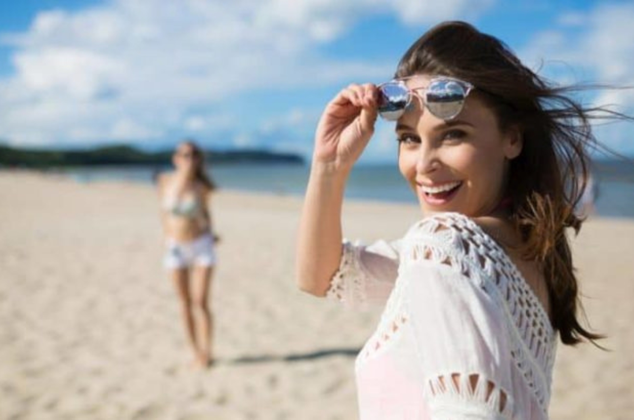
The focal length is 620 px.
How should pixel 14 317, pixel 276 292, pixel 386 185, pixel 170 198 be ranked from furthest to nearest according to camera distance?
pixel 386 185
pixel 276 292
pixel 14 317
pixel 170 198

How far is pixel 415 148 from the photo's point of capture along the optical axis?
4.60ft

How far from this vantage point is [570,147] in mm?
1511

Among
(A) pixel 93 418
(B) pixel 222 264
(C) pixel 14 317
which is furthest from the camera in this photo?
(B) pixel 222 264

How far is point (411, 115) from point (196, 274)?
4.87 m

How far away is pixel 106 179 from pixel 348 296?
61.7 m

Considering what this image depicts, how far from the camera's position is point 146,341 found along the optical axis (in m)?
6.56

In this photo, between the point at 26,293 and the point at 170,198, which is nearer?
the point at 170,198

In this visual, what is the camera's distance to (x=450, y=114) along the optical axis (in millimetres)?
1292

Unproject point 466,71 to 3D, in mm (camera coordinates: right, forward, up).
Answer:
(330, 1364, 307)

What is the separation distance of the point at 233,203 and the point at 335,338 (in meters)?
20.8

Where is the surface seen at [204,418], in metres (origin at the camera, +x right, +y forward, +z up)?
(-0.85, 4.64, -1.57)

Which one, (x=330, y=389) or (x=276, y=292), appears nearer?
(x=330, y=389)

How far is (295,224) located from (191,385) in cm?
1244

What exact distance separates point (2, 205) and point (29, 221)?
206 inches

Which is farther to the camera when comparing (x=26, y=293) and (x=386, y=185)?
(x=386, y=185)

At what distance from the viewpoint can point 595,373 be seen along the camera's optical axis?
555 cm

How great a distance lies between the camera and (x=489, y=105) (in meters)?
1.36

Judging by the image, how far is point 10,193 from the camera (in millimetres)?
28391

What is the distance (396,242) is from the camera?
178 cm

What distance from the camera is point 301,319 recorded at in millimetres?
7410

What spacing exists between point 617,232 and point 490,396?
17322mm

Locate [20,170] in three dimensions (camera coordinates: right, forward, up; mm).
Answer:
(-37029, 77062, 4873)
